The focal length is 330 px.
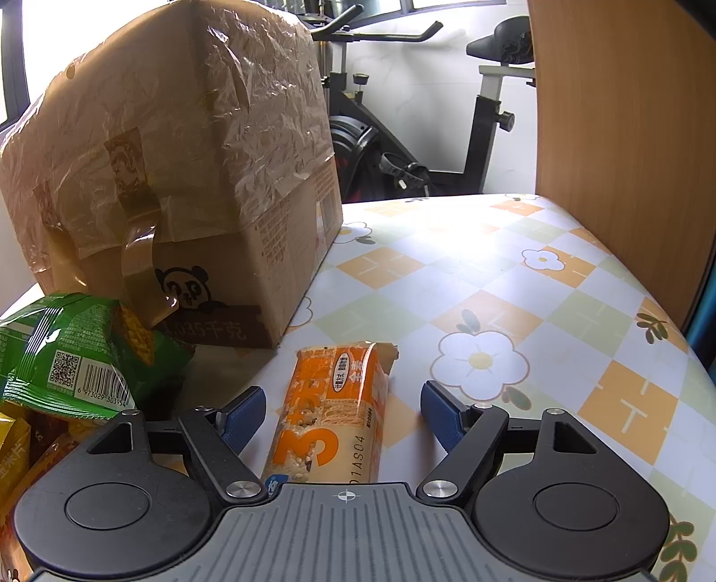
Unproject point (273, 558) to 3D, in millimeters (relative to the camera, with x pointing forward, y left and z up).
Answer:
(41, 11, -38)

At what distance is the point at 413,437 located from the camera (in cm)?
15.0

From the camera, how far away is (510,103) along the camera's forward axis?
828 millimetres

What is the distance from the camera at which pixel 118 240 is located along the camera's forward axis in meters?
0.18

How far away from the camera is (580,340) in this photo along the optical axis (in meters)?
0.18

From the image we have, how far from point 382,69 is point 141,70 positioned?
136.5cm

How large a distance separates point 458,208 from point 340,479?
36.3 centimetres

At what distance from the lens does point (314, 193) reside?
27.0 centimetres

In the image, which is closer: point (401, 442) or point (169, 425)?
point (169, 425)

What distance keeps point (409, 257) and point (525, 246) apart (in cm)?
11.5

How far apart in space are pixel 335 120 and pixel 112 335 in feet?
3.88

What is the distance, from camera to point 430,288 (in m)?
0.25

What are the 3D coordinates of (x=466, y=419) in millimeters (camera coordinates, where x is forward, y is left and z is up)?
(96, -38, -33)

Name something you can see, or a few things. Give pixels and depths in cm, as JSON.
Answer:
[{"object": "stiffer orange bar", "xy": [334, 414], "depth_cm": 11.7}]

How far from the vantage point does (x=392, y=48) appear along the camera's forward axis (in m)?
1.01

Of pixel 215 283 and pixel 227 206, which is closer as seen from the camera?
pixel 227 206

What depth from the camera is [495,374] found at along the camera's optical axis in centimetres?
17.1

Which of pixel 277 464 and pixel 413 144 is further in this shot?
pixel 413 144
